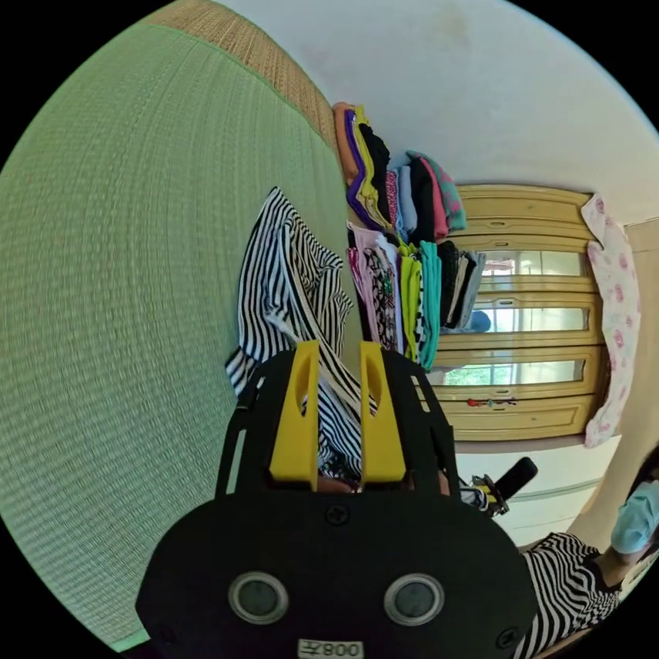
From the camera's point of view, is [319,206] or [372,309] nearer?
[319,206]

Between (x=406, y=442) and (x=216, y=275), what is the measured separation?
0.227m

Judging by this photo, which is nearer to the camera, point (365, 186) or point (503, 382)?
point (365, 186)

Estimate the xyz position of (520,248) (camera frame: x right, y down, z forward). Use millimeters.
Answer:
(1215, -565, 1025)

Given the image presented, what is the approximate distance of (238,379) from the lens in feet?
0.725

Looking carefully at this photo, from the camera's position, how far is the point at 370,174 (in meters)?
0.593

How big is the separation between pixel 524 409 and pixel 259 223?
75.89 inches

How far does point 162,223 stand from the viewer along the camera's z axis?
15.2cm

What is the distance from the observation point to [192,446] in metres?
0.161

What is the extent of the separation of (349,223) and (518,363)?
146.9 cm

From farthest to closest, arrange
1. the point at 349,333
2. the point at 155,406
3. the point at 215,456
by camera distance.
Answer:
the point at 349,333 > the point at 215,456 > the point at 155,406

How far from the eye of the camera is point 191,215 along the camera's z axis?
180mm

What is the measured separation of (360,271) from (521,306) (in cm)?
127.3

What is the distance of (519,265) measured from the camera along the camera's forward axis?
3.473 feet

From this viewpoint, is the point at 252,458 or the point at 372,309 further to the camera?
the point at 372,309

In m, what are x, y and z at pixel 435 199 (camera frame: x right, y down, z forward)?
(0.506, -0.649, 0.893)

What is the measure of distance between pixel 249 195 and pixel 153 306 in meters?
0.197

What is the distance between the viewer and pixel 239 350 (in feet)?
0.758

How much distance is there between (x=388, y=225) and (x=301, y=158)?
588 millimetres

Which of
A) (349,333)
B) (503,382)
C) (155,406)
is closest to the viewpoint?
(155,406)

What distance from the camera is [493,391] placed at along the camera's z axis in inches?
48.89

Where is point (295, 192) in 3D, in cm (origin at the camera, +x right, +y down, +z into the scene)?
(-6.4, -25.3, 35.6)

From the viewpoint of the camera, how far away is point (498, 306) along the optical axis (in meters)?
1.166
